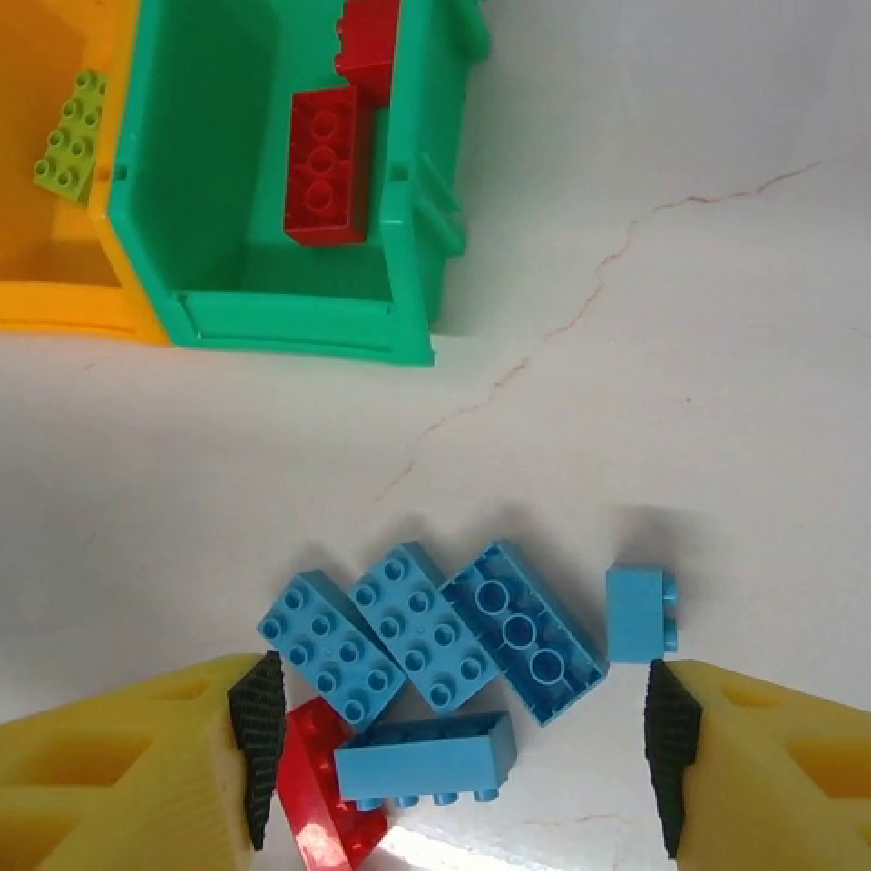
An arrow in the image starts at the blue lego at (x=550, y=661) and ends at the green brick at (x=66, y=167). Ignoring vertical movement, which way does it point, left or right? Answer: left
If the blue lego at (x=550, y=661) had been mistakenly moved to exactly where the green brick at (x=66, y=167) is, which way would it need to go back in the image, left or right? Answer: right
